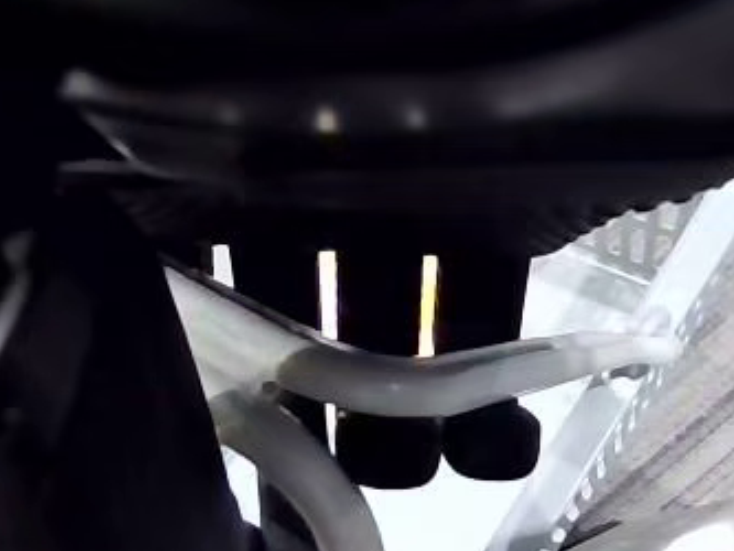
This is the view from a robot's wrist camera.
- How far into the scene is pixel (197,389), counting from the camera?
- ~6.4 centimeters
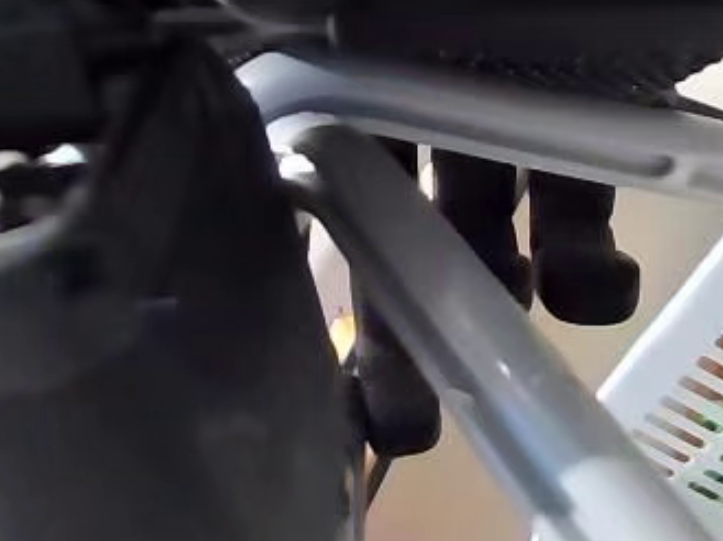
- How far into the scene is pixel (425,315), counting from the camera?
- ~7.3 centimeters
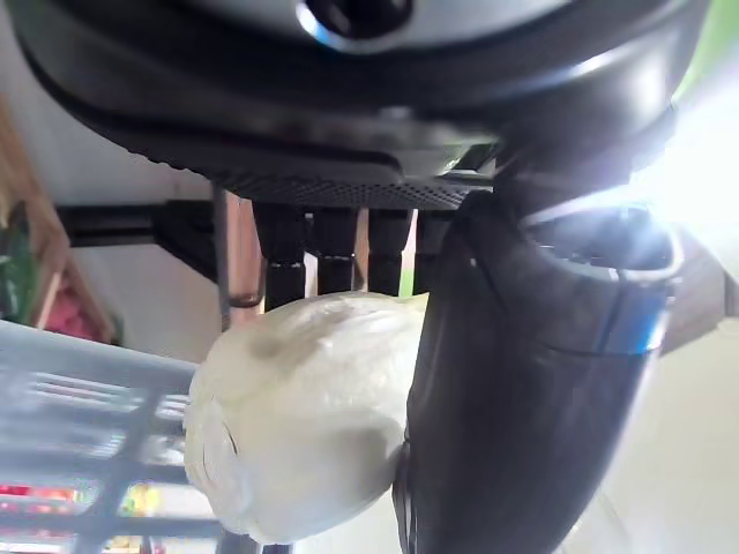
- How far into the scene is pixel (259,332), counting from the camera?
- ~9.0 centimeters
